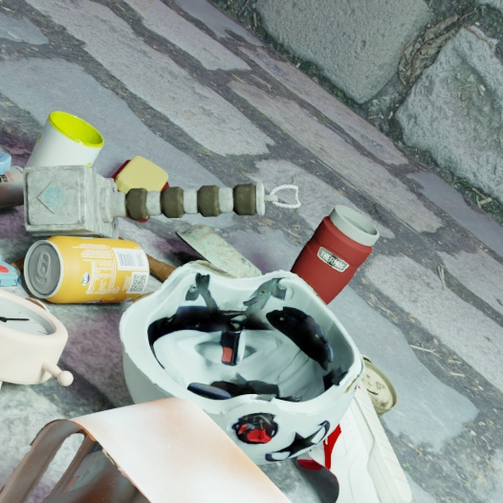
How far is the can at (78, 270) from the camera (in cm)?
106.1
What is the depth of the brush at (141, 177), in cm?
139.6
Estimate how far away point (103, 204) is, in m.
1.034
